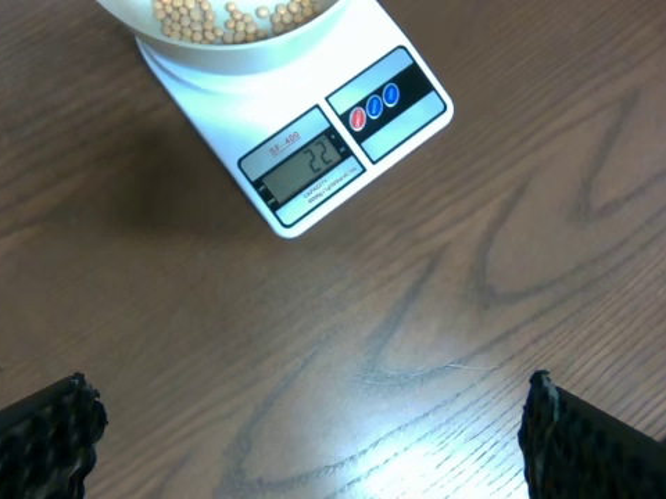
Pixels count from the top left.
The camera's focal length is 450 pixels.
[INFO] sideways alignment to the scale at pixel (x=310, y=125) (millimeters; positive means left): +4
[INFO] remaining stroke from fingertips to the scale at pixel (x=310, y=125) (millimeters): 233
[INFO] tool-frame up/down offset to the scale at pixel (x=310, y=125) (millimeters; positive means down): -15
